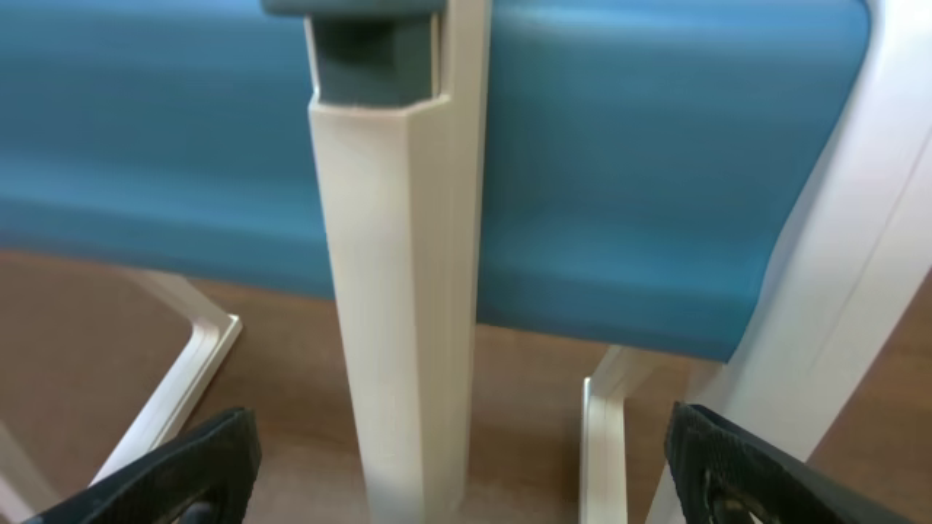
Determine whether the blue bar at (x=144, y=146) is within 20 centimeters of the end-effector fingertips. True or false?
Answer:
true
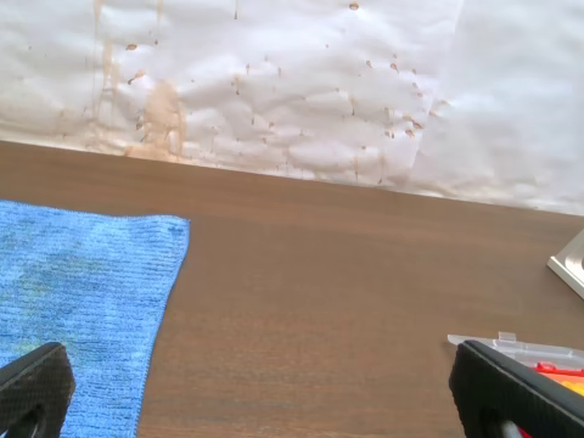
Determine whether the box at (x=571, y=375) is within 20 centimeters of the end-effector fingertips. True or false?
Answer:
false
